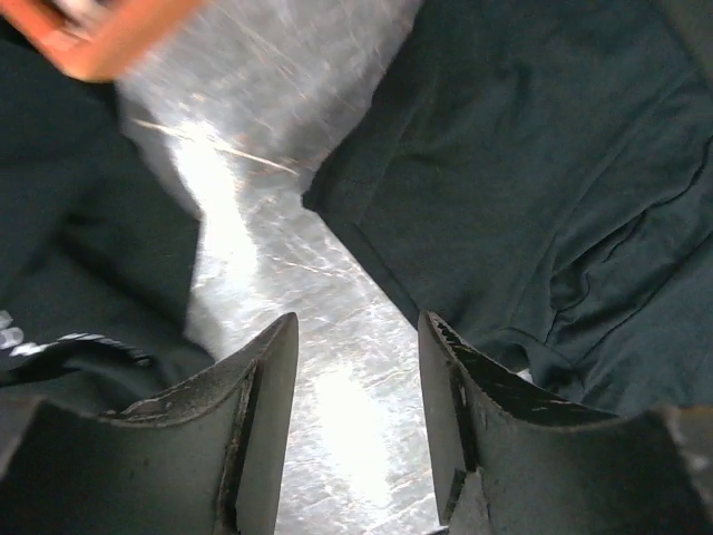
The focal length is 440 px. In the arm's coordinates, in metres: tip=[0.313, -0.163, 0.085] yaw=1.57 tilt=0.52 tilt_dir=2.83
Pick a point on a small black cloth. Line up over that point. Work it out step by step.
Small black cloth: pixel (518, 188)
Spot straight below the gripper: (334, 253)
Error right in the picture ≈ 0.092 m
Error up in the picture ≈ 0.028 m
Picture right, in the arm's axes = (cos(yaw), sin(yaw)) = (cos(1.57), sin(1.57)) = (0.001, 1.000)
Picture up, in the arm's axes = (-sin(yaw), cos(yaw)) = (-1.000, 0.001)
Move = error right · picture right + error up · picture up = 0.092 · (0.001, 1.000) + 0.028 · (-1.000, 0.001) = (-0.028, 0.092) m
New position = tip + move = (0.313, -0.163) + (-0.028, 0.092) = (0.285, -0.071) m
Distance to move = √((-0.028)² + 0.092²) = 0.096 m
Lined up already (within 0.02 m)? 0.096 ≥ 0.02, so no
